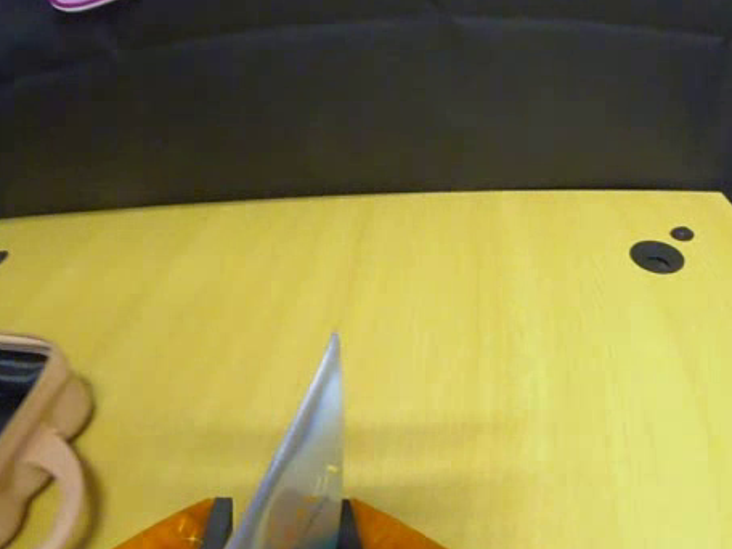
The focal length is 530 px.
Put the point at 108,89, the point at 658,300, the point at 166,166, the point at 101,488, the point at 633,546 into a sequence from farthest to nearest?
the point at 166,166
the point at 108,89
the point at 658,300
the point at 101,488
the point at 633,546

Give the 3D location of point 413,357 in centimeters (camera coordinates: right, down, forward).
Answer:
(3.6, 6.8, 37.2)

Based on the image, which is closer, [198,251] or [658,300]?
[658,300]

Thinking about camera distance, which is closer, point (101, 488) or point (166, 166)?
point (101, 488)

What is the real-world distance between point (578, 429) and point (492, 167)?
0.326 meters

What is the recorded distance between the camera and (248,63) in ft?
1.470

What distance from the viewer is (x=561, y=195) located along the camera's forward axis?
0.533 metres

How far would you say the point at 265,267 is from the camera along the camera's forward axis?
0.482 meters

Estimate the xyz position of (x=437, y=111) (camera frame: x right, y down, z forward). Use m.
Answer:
(0.075, -0.179, 0.479)

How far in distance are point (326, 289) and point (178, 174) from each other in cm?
26.0

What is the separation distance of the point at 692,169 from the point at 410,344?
410 millimetres

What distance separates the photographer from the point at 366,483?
11.14 inches

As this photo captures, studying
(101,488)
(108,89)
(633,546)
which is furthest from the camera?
(108,89)

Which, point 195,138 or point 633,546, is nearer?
point 633,546

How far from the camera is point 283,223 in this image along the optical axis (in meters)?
0.544

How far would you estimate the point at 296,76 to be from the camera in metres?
0.457

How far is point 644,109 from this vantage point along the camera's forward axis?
44.7cm

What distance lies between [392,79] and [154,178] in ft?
1.015

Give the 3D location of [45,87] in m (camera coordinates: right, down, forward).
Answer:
(-0.348, -0.245, 0.459)

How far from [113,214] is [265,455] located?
1.546 ft

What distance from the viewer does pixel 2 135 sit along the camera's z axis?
19.90 inches

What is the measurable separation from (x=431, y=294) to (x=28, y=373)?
1.124 ft

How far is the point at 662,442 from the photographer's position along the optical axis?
0.283 m
